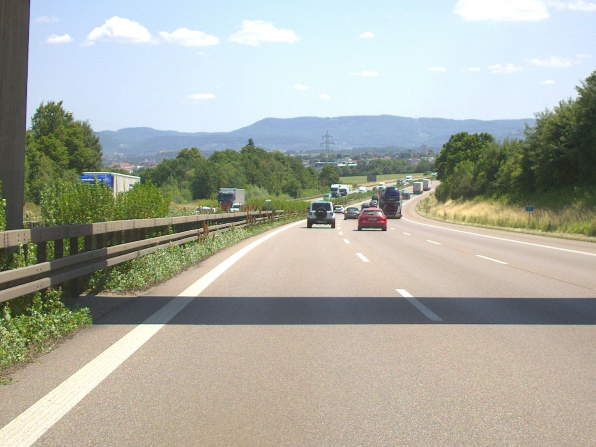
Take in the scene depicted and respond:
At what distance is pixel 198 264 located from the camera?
101 ft

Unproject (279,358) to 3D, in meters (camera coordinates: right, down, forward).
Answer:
(-0.18, 1.34, 13.38)

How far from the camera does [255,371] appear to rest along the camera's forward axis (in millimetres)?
12253

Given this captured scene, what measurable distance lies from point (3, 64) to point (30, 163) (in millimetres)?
2451

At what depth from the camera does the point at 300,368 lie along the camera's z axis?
1248 cm

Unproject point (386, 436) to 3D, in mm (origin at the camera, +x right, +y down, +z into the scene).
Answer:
(589, 1409, 8887)

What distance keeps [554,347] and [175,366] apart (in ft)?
14.8

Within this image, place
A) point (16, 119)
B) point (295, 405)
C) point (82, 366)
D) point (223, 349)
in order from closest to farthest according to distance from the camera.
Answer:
point (295, 405), point (82, 366), point (223, 349), point (16, 119)

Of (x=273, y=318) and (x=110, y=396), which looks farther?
(x=273, y=318)

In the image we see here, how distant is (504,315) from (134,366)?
7550 mm

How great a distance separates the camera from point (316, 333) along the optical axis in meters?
16.0

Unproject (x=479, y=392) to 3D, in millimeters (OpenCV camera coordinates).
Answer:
(1509, 1391, 11082)

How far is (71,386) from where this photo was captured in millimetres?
11254

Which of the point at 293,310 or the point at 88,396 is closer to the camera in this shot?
the point at 88,396

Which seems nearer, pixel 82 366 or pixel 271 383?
pixel 271 383

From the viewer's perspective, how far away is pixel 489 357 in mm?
13562

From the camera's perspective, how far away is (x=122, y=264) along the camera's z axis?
21.7 m

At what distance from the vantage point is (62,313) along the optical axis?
1644 cm

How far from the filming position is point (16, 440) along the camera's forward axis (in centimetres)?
863

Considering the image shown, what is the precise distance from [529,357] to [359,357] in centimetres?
174

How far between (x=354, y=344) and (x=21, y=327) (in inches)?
149

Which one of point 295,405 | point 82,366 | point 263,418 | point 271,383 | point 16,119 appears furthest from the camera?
point 16,119

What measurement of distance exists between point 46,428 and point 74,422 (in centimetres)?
30
